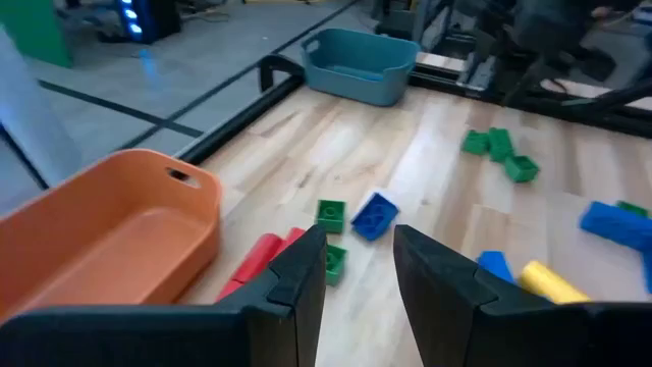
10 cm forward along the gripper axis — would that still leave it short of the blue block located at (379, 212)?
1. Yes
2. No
1.
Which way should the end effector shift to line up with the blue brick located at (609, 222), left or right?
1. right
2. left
1.
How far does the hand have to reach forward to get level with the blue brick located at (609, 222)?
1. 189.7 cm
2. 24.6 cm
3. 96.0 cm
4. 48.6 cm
2.
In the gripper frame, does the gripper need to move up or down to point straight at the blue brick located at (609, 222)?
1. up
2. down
2.
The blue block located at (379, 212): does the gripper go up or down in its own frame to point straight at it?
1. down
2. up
1.
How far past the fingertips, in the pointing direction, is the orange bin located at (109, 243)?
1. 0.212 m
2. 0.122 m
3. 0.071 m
1.
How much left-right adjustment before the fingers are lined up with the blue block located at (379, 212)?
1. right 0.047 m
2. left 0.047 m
1.
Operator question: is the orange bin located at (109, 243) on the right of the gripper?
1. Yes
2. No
2.
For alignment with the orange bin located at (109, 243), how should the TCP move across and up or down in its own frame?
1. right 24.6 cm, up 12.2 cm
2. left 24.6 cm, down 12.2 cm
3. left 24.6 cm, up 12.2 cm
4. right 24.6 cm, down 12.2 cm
2.
